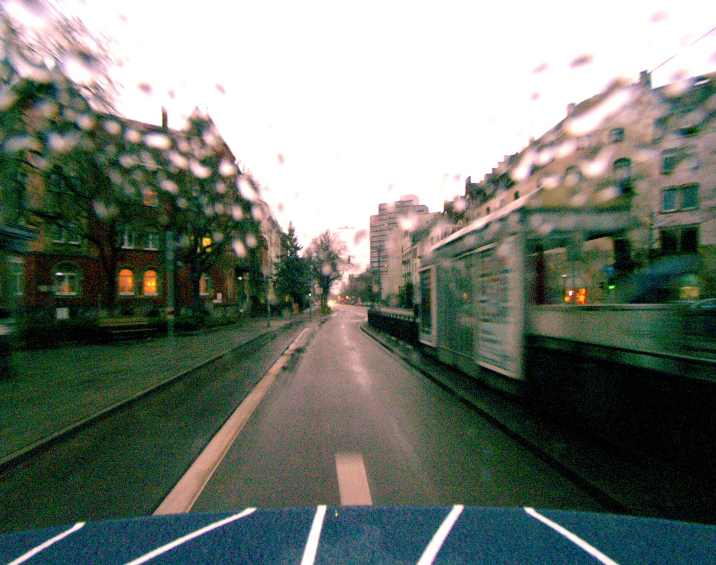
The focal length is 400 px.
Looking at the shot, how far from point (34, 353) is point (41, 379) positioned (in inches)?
154

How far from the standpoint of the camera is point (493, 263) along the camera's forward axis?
19.8ft

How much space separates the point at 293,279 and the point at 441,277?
4705 cm

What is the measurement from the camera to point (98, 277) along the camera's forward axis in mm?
30812

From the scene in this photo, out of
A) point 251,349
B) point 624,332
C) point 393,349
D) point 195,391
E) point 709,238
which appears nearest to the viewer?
point 624,332

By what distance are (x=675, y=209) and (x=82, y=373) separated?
4408cm

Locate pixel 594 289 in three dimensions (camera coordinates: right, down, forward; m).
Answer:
(21.51, 0.75, 39.47)

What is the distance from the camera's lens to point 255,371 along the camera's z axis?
9490 mm

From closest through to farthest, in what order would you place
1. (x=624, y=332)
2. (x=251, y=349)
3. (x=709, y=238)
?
(x=624, y=332), (x=251, y=349), (x=709, y=238)

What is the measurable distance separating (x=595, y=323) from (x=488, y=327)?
81.7 inches

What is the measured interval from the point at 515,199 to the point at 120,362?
158 feet

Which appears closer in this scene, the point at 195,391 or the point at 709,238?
the point at 195,391

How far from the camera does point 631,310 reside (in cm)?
437

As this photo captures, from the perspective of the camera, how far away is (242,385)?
25.9ft

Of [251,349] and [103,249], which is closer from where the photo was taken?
[251,349]

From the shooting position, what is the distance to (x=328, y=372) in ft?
31.0

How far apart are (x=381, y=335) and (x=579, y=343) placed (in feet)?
44.9

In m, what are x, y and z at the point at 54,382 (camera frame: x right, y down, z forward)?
(-6.03, 1.98, 7.37)

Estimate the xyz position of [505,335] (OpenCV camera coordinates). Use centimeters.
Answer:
(194, 72, 559)

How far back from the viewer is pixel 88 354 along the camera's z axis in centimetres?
1094

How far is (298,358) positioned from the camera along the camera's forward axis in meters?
11.8

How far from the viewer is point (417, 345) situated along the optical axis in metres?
11.1
